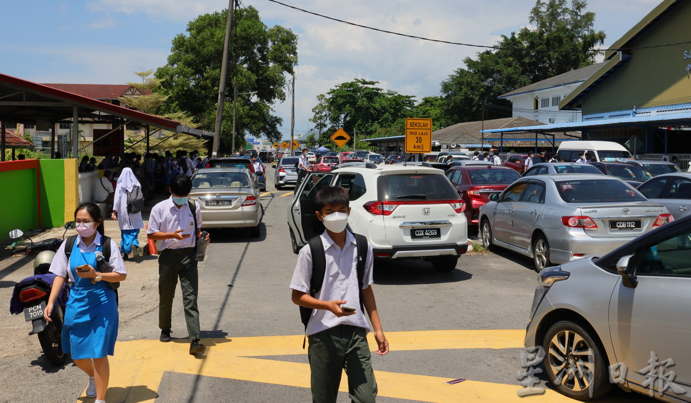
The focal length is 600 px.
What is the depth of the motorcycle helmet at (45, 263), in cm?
606.2
